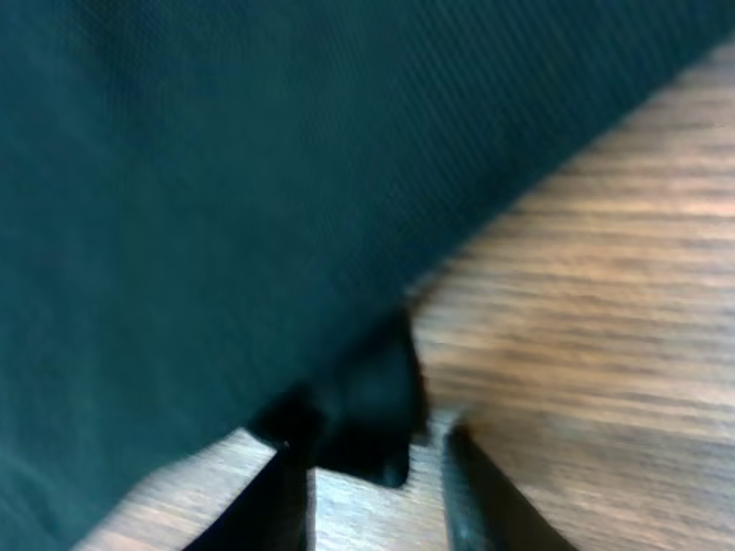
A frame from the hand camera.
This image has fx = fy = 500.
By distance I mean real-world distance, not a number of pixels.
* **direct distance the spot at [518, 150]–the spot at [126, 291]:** 81 mm.
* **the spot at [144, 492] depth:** 148 mm.
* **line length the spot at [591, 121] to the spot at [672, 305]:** 29 mm.
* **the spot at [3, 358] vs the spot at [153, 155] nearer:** The spot at [153, 155].
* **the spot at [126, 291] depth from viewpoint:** 102 mm.
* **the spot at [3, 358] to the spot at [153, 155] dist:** 84 mm.
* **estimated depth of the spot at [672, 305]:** 68 mm.
